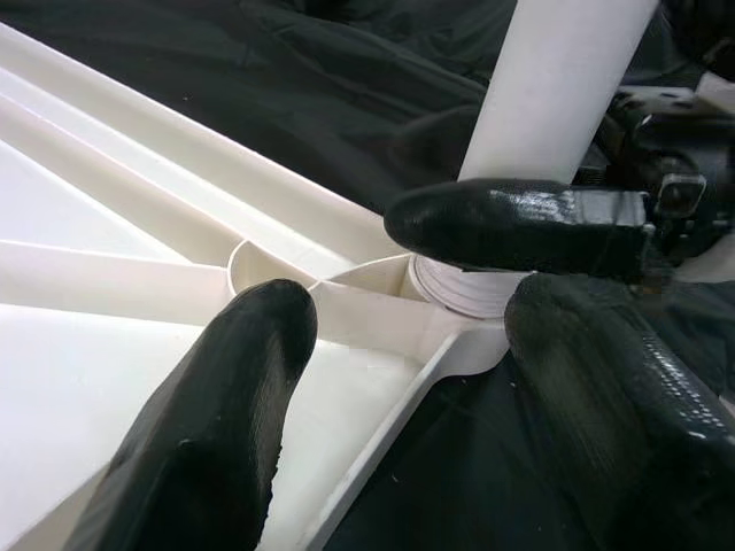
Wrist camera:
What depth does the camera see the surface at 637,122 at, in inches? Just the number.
5.1
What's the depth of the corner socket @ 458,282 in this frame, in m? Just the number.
0.152
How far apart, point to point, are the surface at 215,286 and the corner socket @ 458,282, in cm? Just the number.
8.6
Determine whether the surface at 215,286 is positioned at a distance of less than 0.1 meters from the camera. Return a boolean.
False
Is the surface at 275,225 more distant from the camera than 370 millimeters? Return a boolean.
False
